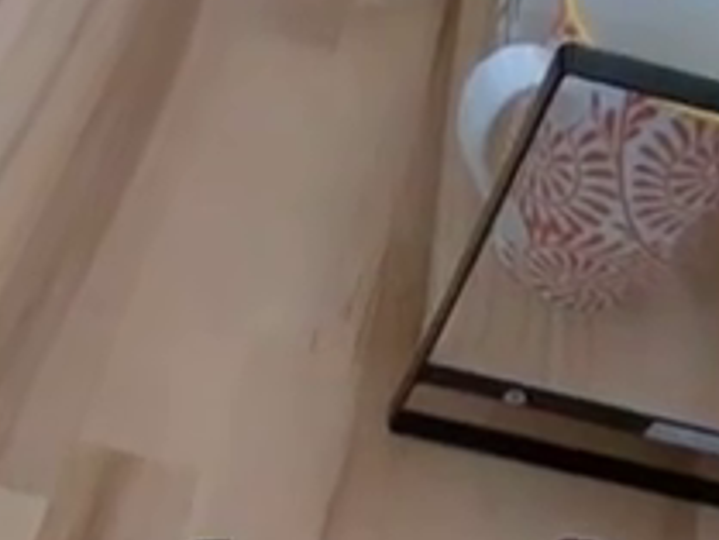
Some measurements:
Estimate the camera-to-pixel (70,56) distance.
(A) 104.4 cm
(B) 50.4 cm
(B)
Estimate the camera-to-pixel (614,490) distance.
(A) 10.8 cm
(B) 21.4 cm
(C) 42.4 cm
(C)
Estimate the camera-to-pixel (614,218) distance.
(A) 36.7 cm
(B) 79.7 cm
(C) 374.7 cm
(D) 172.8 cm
(A)
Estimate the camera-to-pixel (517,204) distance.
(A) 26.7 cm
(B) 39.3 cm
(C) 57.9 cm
(B)
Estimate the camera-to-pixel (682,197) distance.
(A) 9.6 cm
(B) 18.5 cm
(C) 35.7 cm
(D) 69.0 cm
(C)
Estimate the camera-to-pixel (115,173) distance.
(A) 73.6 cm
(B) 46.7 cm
(B)
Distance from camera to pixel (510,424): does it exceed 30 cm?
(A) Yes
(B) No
(A)
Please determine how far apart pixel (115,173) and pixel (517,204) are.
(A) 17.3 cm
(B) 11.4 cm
(A)
